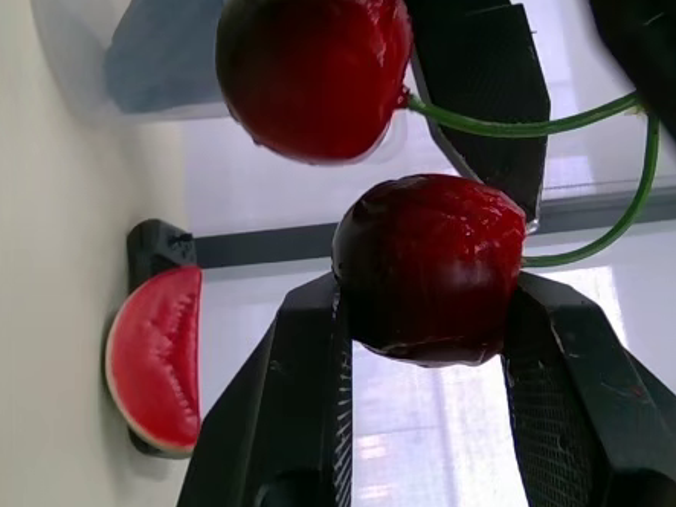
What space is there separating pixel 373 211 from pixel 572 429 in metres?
0.04

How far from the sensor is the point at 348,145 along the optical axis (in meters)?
0.10

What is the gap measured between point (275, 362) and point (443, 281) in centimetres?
2.7

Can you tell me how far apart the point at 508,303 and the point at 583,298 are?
0.041ft

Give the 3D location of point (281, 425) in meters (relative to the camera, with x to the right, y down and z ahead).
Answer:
(-0.006, 0.018, 0.063)

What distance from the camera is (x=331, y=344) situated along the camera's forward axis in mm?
74

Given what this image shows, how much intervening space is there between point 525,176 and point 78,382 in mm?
361

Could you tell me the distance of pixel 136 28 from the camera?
15.80 inches

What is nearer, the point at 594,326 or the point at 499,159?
the point at 594,326

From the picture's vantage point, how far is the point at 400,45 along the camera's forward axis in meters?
0.09

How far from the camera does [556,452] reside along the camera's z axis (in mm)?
69

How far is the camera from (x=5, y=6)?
14.01 inches

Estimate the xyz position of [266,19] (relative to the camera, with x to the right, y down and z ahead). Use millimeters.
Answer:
(-11, -36, 91)

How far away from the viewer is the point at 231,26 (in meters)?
0.10

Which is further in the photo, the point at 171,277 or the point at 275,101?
the point at 171,277

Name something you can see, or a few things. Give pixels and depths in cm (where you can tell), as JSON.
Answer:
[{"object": "free cherry", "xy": [315, 58], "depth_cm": 9.0}, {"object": "shared green stem", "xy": [522, 130]}, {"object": "held cherry", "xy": [429, 266], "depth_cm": 8.4}]

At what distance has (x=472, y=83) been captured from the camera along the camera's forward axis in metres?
0.12

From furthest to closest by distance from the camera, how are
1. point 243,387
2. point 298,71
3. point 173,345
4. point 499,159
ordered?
point 173,345 → point 499,159 → point 298,71 → point 243,387
